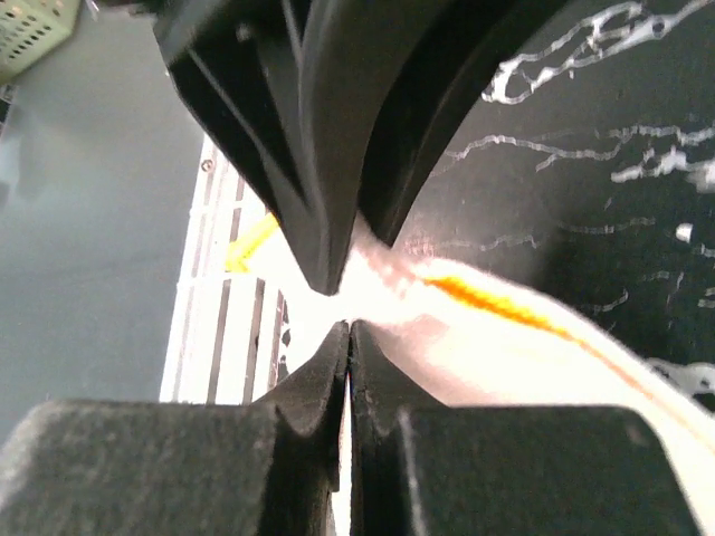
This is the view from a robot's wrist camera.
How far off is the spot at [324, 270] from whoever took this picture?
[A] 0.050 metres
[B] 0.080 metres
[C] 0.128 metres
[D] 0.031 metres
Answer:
C
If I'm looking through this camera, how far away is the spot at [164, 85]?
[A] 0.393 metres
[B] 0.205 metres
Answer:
A
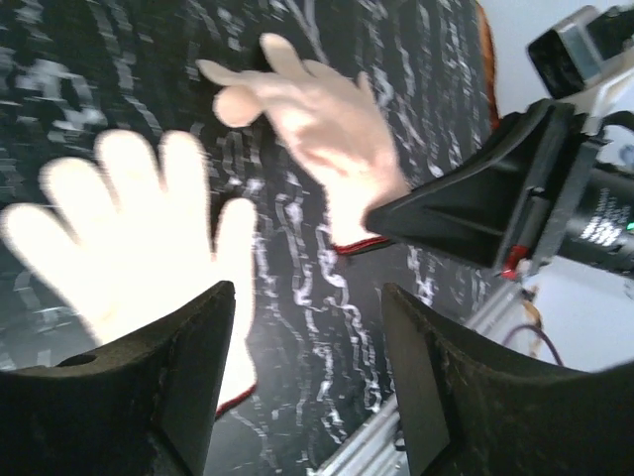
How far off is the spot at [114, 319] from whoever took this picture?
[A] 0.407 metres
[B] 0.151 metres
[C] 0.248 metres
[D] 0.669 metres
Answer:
C
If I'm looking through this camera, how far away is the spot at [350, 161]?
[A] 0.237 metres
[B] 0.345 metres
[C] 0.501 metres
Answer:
A
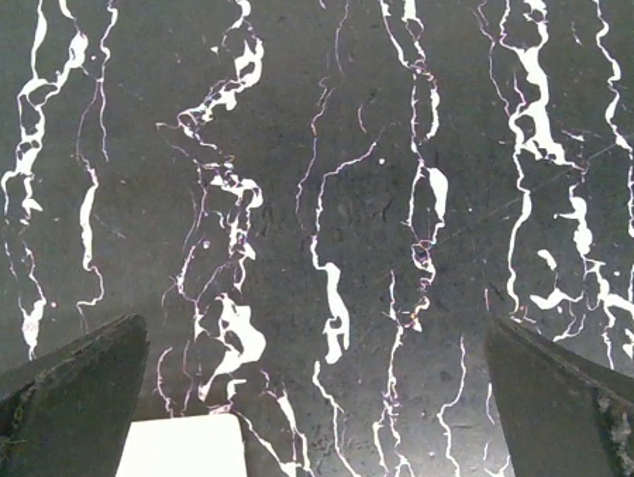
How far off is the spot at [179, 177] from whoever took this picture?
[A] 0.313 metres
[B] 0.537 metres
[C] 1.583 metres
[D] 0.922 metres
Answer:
A
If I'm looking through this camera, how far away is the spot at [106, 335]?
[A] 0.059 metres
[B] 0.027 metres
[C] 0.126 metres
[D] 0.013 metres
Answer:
C
